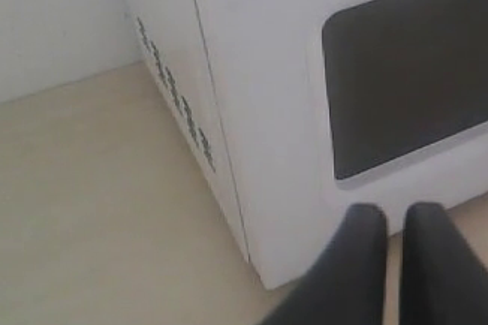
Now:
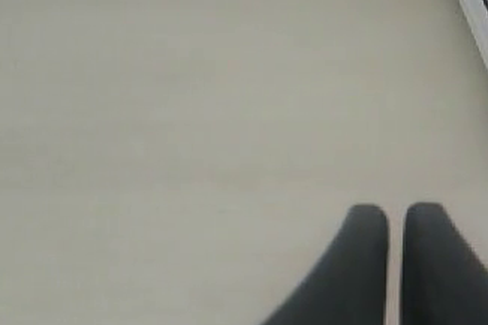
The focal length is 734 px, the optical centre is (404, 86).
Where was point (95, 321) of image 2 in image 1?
out of view
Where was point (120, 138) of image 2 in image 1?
out of view
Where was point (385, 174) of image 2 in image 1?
out of view
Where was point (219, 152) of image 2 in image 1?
out of view
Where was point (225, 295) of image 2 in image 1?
out of view
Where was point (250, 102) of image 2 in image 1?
out of view
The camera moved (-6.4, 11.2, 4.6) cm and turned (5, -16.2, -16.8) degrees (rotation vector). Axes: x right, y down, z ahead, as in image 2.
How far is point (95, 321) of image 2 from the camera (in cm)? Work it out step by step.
Match in image 1: out of view, so can't triangulate
Depth ≈ 32.3 cm
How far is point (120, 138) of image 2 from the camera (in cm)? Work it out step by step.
Match in image 1: out of view, so can't triangulate
Depth ≈ 43.0 cm
